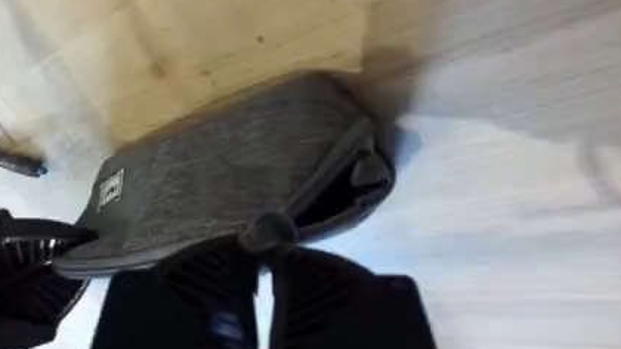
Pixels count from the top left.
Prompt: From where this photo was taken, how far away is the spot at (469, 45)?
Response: about 24.2 cm

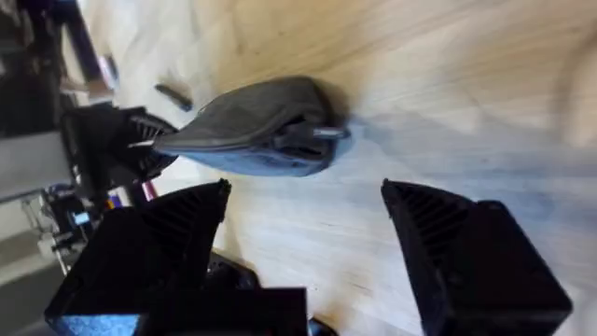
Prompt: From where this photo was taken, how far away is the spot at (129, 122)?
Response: about 37.8 cm

